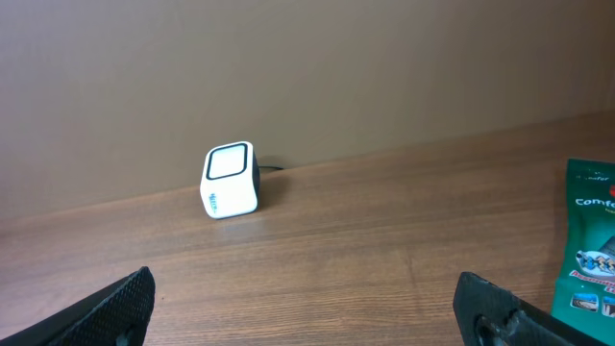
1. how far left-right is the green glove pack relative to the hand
right 221mm
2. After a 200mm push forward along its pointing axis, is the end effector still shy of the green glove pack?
no
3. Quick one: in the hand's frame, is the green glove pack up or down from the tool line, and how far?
down 124mm
